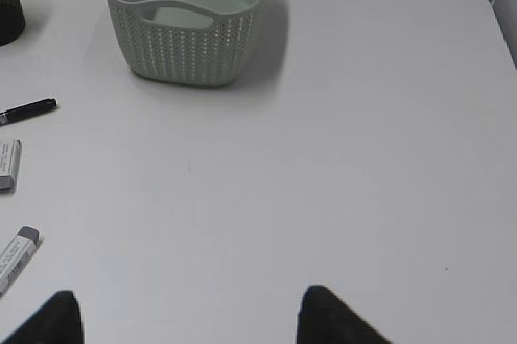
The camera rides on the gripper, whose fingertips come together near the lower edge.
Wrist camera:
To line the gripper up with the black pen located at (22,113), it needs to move 0.156 m left.
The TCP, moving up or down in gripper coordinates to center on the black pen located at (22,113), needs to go 0.037 m down.
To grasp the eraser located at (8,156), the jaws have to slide left.
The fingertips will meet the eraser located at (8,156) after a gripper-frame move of 0.156 m left, 0.063 m down and 0.343 m forward.
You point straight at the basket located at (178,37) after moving 0.006 m left and 0.032 m up.
